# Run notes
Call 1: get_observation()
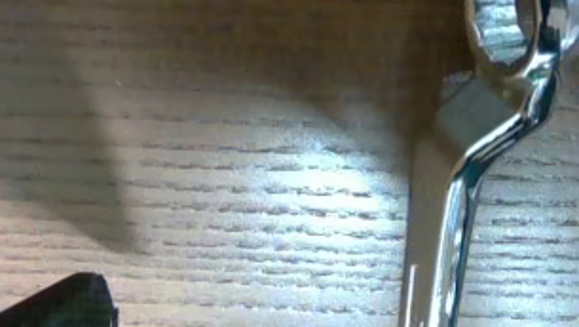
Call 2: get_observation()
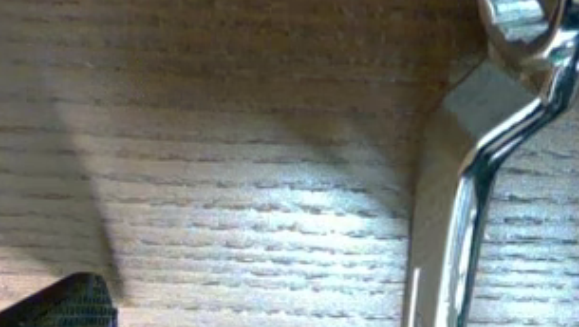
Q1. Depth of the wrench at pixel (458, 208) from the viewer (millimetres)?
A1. 89 mm.

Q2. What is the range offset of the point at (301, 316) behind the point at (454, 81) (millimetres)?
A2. 27 mm, approximately.

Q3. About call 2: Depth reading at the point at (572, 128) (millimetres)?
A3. The camera is 84 mm from the point at (572, 128).

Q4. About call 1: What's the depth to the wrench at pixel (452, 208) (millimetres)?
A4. Roughly 101 mm from the viewpoint.

